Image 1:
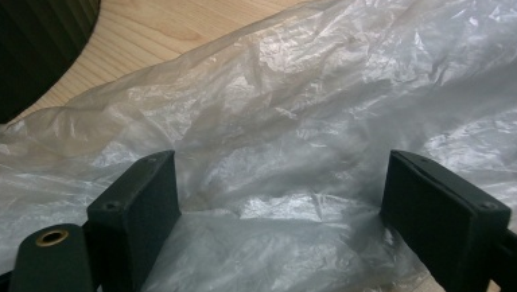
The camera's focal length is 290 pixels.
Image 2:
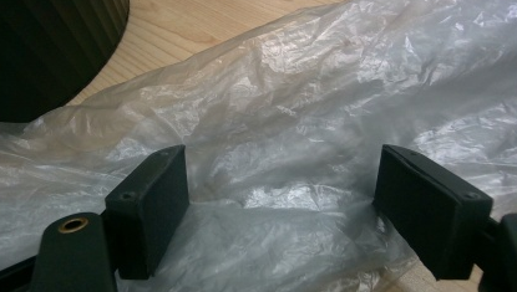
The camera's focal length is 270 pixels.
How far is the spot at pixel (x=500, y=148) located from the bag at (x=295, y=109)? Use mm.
85
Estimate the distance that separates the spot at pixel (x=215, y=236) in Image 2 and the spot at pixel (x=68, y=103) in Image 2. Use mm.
102
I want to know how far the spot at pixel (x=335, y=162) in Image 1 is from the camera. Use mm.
110
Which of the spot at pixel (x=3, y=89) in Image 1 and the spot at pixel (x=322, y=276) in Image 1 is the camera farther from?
spot at pixel (x=3, y=89) in Image 1
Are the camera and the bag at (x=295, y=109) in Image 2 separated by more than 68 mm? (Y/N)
Y.
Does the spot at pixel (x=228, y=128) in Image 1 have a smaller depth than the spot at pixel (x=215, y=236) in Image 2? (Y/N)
N.
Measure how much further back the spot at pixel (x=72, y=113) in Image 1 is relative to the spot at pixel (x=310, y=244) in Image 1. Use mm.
33
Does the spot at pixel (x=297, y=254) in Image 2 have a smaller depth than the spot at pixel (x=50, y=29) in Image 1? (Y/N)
Y.
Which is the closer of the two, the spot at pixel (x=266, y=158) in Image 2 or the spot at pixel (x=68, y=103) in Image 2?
spot at pixel (x=266, y=158) in Image 2
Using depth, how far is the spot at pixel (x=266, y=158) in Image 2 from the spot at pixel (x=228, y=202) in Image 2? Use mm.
22
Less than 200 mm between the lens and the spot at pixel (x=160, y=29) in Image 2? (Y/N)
Y.
